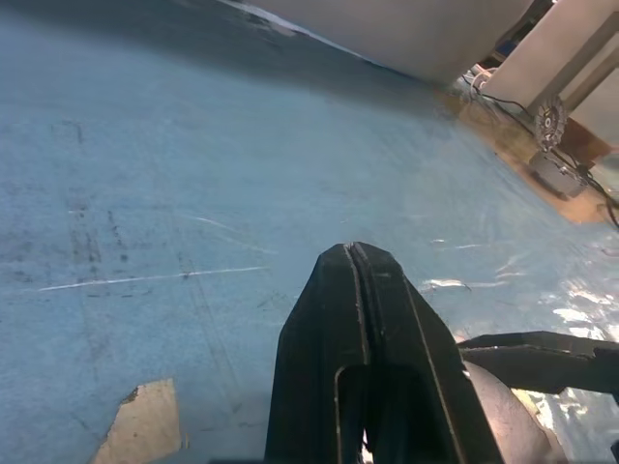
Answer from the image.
* **the spot at [309, 208] distance to camera:** 25.6 centimeters
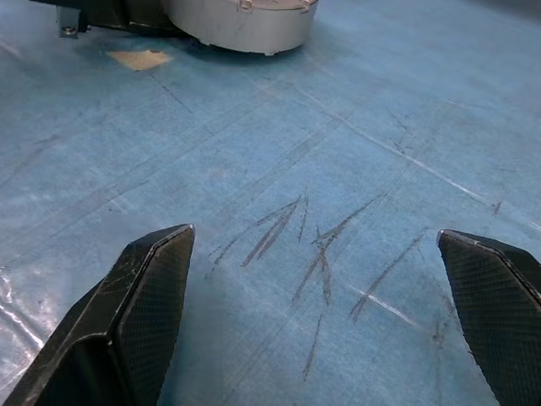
* **the spot at [534, 312] distance to camera:** 6.5 centimeters
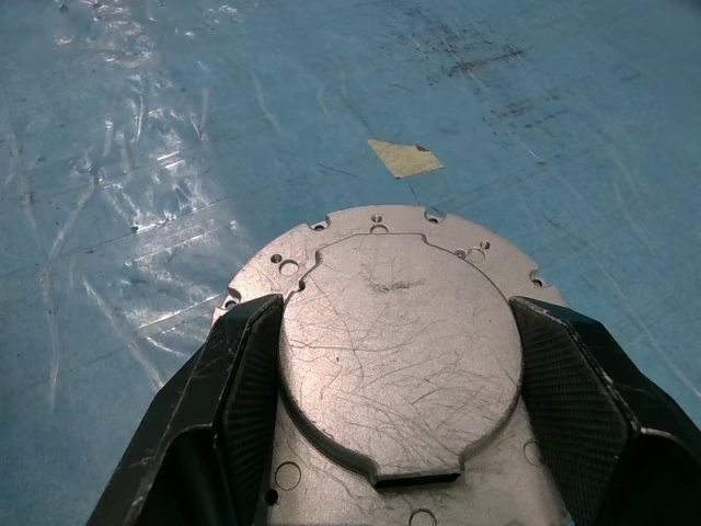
* **the spot at [117, 24] distance to camera:** 23.9 centimeters
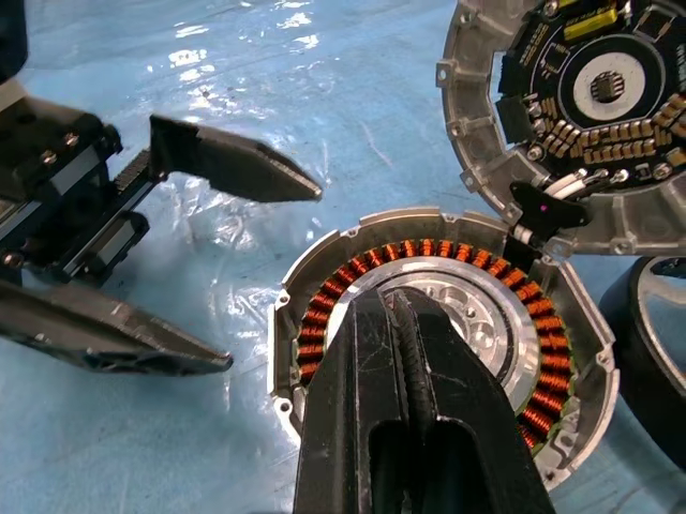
* **the spot at [542, 69] distance to camera:** 11.3 centimeters
